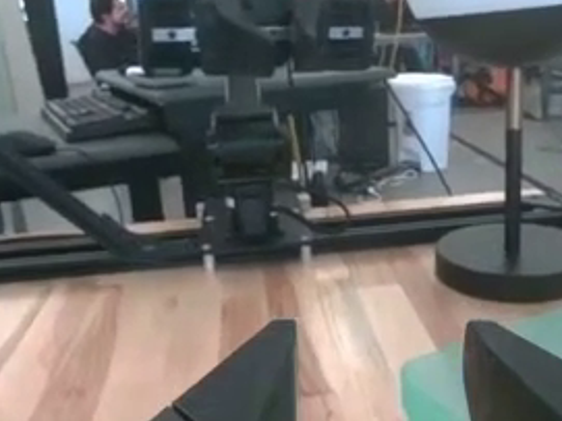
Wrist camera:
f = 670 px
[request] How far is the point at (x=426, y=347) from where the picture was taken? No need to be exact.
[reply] 21 inches.
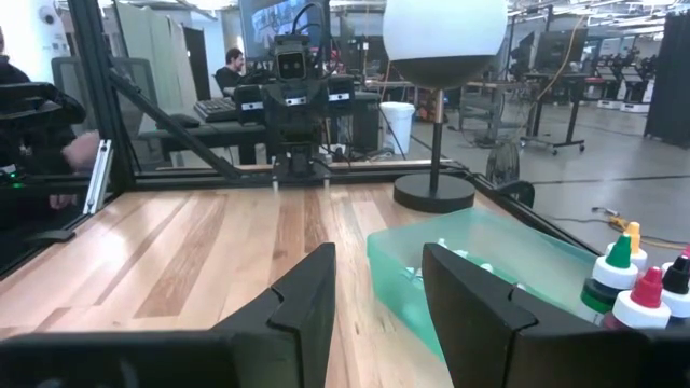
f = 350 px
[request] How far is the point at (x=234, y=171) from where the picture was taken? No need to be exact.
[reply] 30 inches.
